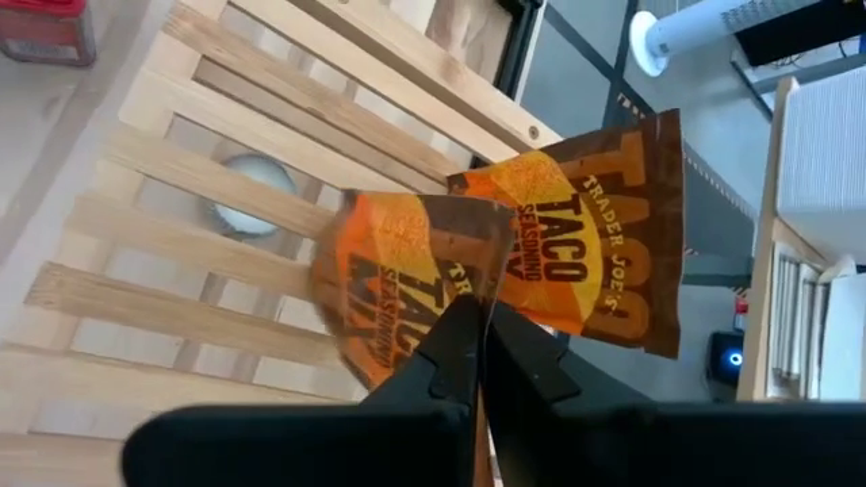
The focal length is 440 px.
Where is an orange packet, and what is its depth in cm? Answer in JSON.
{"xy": [590, 190], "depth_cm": 15.9}
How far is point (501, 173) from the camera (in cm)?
19.6
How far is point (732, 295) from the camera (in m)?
2.40
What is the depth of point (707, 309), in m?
2.24
